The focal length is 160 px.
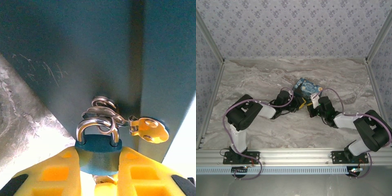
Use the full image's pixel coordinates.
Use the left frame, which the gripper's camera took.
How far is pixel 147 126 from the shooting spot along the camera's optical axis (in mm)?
72

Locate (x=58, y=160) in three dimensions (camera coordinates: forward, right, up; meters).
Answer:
(0.075, -0.019, -0.030)

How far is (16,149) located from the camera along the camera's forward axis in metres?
0.095

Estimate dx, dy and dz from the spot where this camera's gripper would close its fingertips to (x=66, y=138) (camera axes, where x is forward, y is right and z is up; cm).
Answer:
(5.8, -3.0, -0.4)

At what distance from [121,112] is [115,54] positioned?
0.110 feet

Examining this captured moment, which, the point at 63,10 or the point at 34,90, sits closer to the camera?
the point at 63,10

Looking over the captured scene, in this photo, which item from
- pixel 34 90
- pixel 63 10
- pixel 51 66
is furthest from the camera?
pixel 34 90

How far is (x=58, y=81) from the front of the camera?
7.2 centimetres

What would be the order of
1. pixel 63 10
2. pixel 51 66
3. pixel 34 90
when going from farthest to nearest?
pixel 34 90
pixel 51 66
pixel 63 10

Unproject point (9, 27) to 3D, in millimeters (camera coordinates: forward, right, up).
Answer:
(53, -30, 24)

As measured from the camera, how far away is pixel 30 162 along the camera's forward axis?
10.9 cm

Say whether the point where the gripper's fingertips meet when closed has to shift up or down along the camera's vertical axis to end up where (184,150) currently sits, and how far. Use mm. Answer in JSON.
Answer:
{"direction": "down", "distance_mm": 138}

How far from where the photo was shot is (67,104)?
0.293ft

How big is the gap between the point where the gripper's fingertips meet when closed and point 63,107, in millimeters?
35

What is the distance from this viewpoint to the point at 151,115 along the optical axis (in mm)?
67

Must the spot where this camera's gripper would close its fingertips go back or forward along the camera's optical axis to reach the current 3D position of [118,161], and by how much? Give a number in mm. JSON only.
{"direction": "back", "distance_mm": 19}

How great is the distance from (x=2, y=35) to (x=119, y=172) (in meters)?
0.069

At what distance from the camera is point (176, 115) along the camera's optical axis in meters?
0.061

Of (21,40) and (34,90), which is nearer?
(21,40)

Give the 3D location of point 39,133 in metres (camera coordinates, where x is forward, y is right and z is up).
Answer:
(0.112, -0.041, -0.025)

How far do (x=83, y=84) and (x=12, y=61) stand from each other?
0.113ft

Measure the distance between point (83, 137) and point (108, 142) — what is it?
0.54 inches

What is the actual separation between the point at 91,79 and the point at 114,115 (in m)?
0.020

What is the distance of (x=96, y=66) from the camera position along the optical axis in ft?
0.180

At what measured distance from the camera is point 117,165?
70mm

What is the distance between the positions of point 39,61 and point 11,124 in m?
0.045
